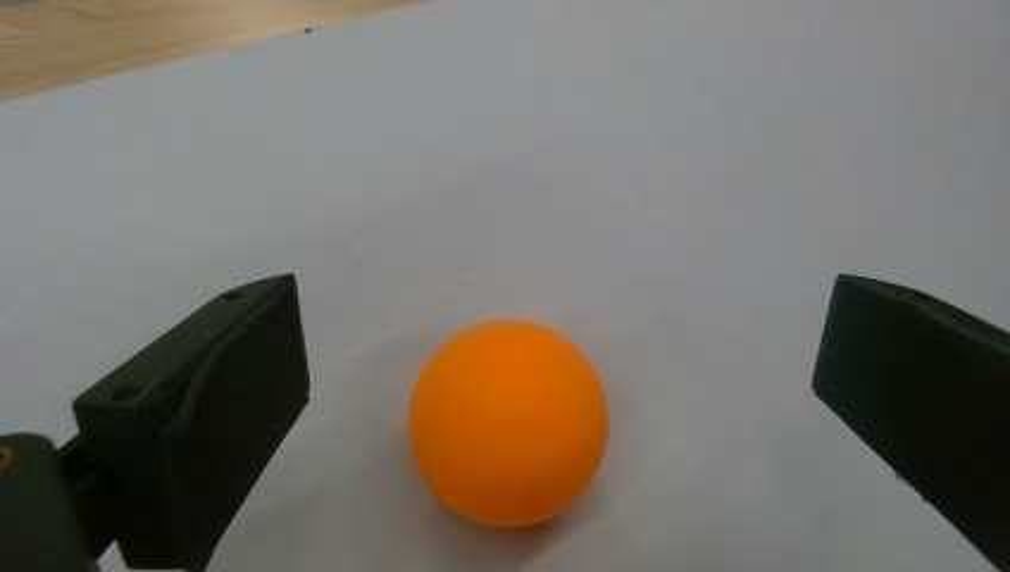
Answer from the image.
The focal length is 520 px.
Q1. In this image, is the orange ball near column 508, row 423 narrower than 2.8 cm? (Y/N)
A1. N.

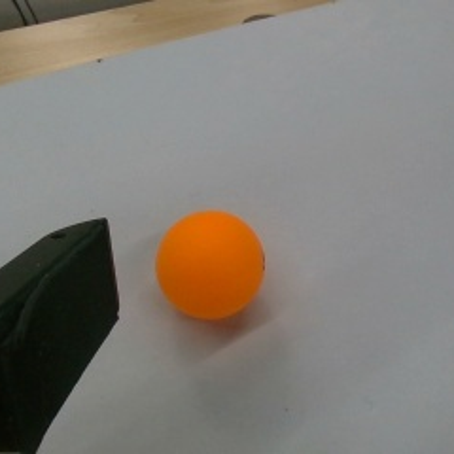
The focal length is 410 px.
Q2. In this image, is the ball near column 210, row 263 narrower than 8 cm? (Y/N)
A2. Y.

